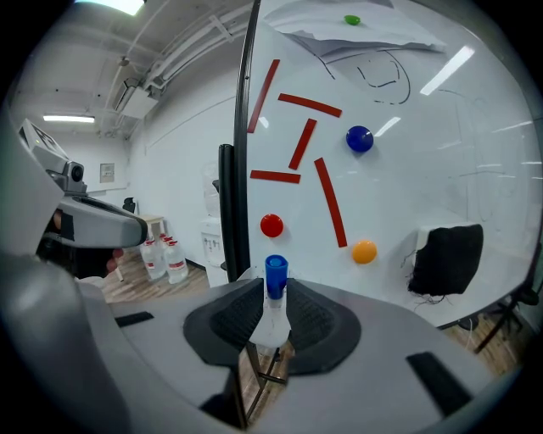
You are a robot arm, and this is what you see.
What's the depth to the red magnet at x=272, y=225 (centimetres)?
15.6

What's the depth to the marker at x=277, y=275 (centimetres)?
10.2

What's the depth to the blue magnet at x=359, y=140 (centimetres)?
10.6

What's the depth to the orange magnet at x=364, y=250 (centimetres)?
12.6

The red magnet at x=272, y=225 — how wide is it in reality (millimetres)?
31

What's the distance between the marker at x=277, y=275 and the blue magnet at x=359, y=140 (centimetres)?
15.4

